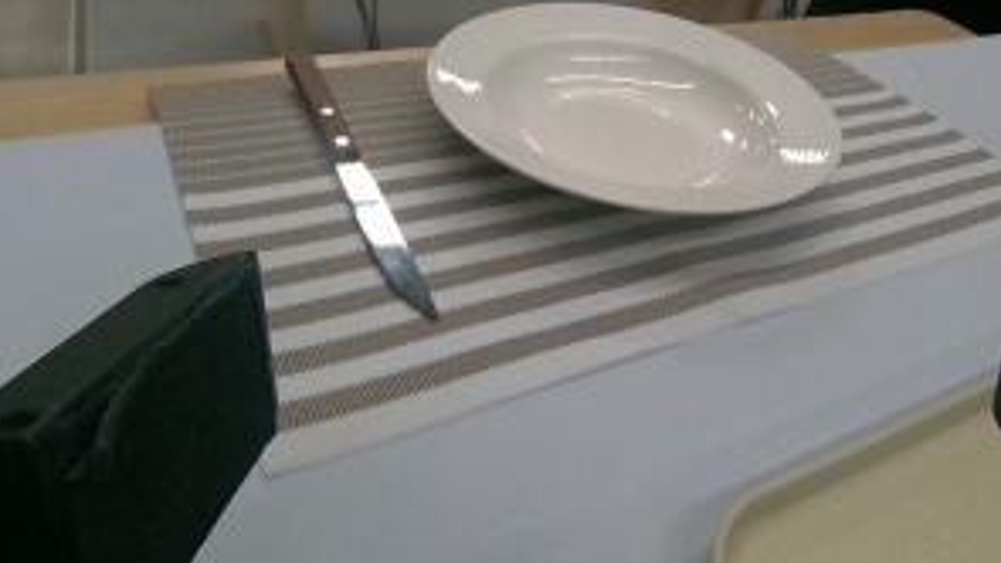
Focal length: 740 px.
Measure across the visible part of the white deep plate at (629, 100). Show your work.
Real size ≈ 20.8 cm
Edges: (431, 52), (836, 163)
Size in the image = √((836 - 431)² + (163 - 52)²) = 420 px
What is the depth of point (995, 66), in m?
0.582
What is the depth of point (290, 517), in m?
0.213
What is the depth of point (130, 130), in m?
0.348
